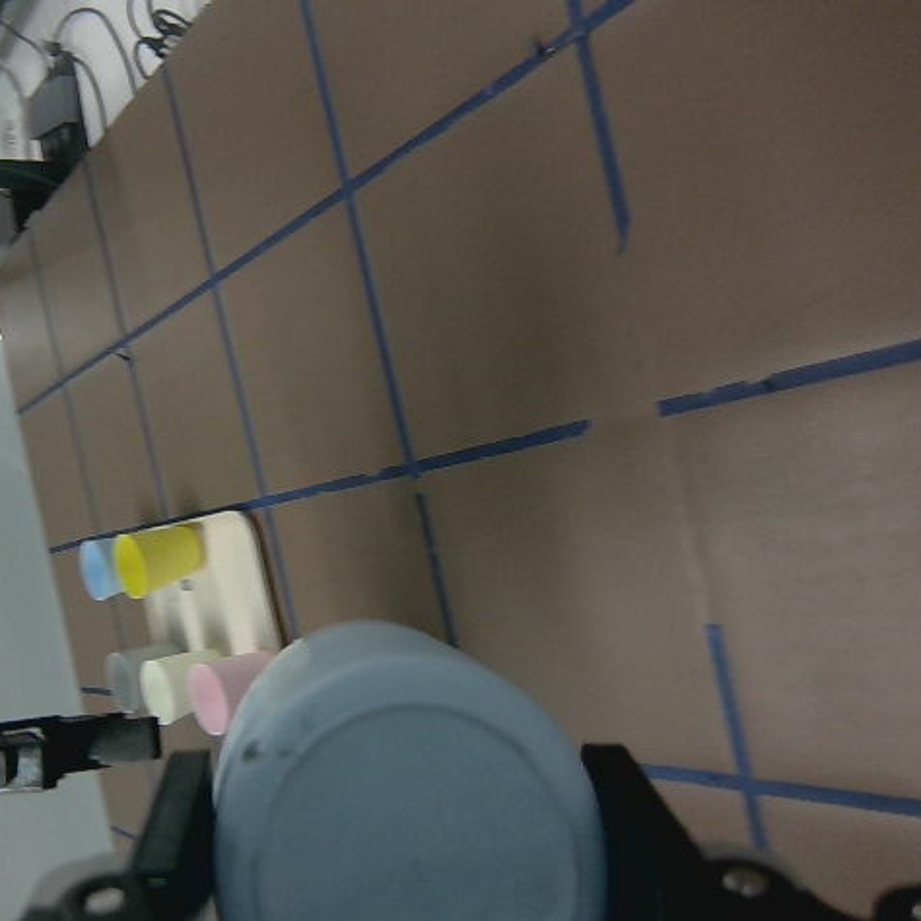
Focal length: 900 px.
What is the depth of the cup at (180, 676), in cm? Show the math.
Physical size ≈ 6.4 cm
Edges: (176, 656), (188, 711)
Apparent size = √((188 - 176)² + (711 - 656)²) = 56 px
Distance from the camera = focal length × physical size / apparent size = 900 × 6.4 / 56 = 102.9 cm
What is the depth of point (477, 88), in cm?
62.3
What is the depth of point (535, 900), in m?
0.133
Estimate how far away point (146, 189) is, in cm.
102.8
